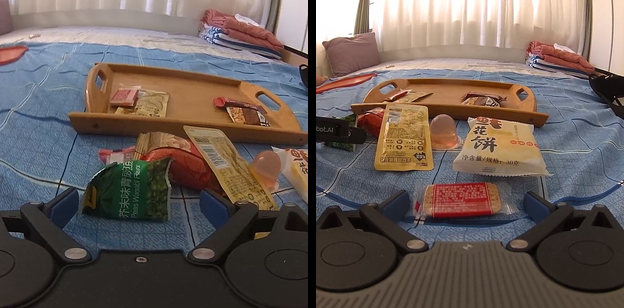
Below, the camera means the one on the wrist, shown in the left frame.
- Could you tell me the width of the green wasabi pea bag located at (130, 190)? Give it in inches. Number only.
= 2.3
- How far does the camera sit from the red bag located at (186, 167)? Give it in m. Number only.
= 0.177
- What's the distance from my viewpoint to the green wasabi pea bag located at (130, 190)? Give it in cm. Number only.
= 14.9
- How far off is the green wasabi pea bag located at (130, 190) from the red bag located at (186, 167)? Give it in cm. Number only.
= 5.4
